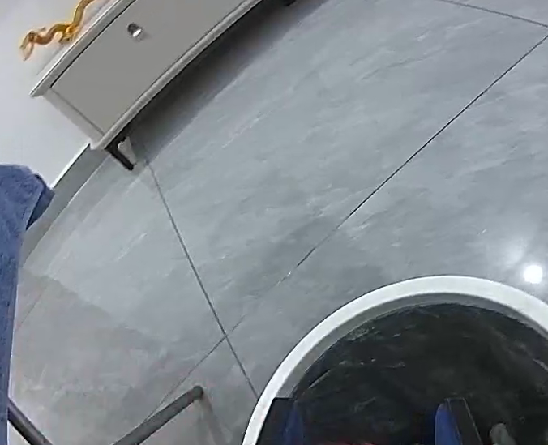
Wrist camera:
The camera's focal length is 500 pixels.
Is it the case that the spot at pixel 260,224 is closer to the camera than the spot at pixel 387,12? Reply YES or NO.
YES.
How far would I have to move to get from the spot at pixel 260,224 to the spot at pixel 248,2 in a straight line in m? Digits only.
0.84
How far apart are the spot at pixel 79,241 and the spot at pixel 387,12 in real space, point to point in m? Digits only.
1.10
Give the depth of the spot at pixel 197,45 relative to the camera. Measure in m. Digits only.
1.44
